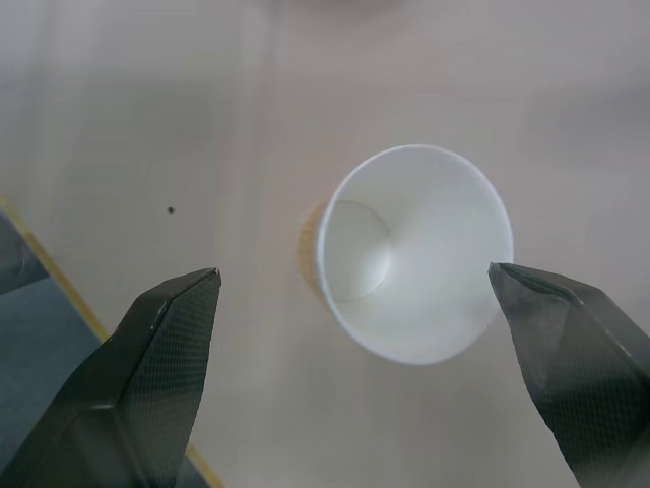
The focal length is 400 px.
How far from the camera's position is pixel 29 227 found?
180 mm

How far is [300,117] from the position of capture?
21.7 centimetres

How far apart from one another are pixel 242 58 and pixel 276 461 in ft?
0.684

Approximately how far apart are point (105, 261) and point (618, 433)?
7.75 inches

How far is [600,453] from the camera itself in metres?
0.066

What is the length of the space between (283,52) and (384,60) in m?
0.059

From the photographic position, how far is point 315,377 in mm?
211

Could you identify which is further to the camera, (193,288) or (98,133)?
(98,133)

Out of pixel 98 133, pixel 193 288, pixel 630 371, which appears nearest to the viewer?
pixel 630 371

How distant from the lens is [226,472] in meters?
0.195

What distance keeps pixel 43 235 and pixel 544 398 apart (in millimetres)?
203

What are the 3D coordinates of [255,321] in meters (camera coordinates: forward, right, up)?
(0.205, -0.033, -0.039)

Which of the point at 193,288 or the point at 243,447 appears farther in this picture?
the point at 243,447

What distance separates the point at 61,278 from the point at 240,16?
0.519 feet

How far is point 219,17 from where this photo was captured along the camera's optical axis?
0.206m

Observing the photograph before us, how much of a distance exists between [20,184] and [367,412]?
203 mm

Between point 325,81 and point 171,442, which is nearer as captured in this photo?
point 171,442

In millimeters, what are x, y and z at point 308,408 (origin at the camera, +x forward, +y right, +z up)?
(209, -6, -85)

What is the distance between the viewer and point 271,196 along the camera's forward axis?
0.700 ft

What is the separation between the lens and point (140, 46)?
0.196 metres

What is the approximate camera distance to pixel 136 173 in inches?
7.64

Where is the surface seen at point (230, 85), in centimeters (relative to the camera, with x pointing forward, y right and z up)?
(20.8, -4.7, 8.4)

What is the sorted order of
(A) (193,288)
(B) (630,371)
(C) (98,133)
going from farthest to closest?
(C) (98,133)
(A) (193,288)
(B) (630,371)
